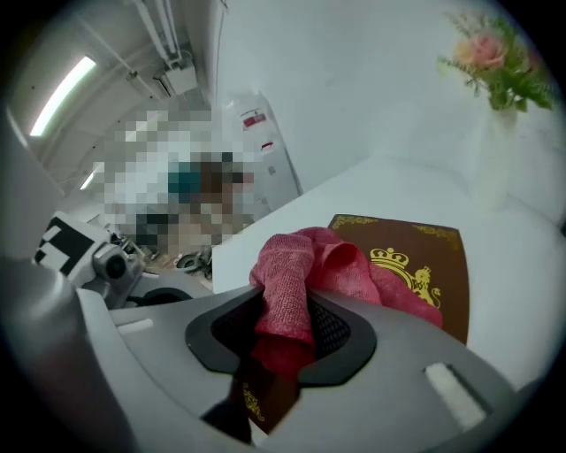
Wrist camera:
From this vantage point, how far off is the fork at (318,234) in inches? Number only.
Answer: Fork not visible.
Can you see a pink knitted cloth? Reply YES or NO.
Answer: YES.
